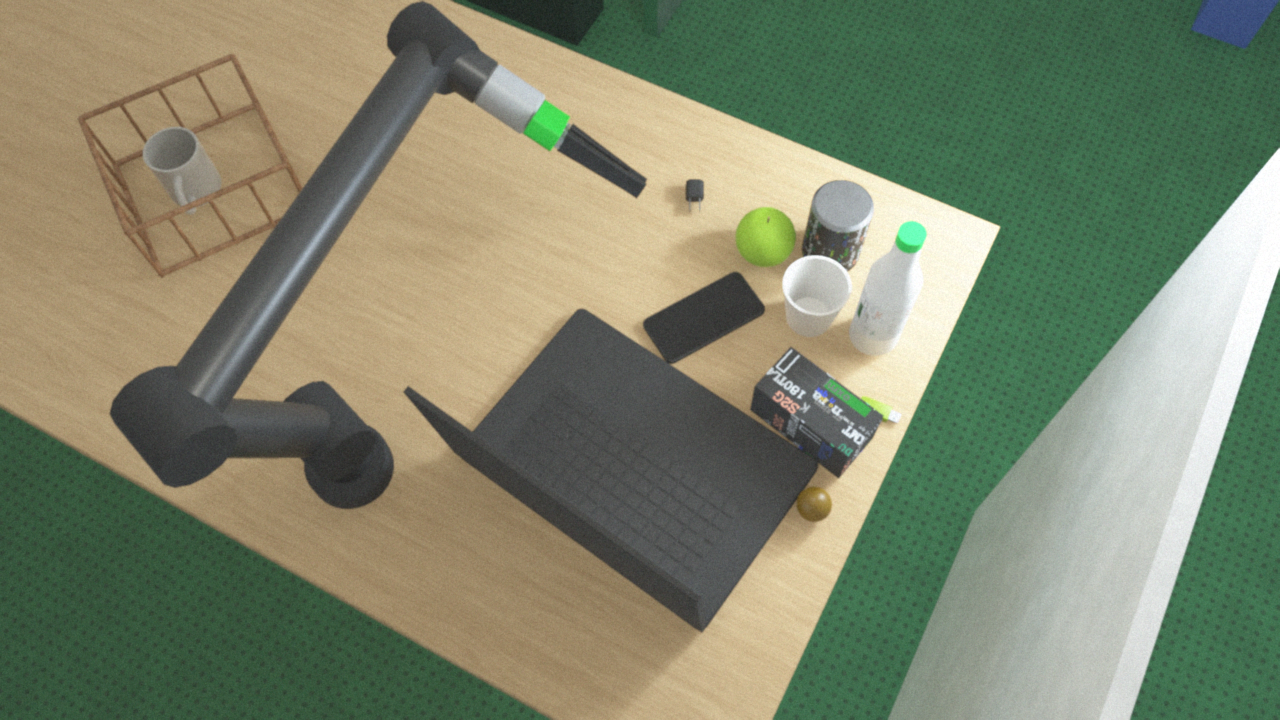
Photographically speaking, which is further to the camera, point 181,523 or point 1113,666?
point 181,523

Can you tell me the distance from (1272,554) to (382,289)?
5.895ft

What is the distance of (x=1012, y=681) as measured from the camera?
3.868 ft

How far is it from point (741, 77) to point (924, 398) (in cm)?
92.4

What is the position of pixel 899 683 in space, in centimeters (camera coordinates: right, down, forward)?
(48.5, 60.4, 205.0)

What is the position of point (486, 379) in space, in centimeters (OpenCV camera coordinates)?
(-18.6, 2.4, 133.1)

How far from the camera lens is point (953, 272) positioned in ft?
4.543

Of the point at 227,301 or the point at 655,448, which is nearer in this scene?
the point at 227,301

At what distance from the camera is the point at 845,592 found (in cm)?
212.5

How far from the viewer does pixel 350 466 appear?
1.180 m

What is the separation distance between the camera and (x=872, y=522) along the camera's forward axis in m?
2.185

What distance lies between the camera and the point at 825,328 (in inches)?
52.40

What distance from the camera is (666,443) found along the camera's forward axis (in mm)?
1278

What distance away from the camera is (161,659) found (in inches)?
82.32

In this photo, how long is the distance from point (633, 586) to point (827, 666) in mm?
976

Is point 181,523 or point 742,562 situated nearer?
point 742,562

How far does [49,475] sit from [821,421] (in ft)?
5.775

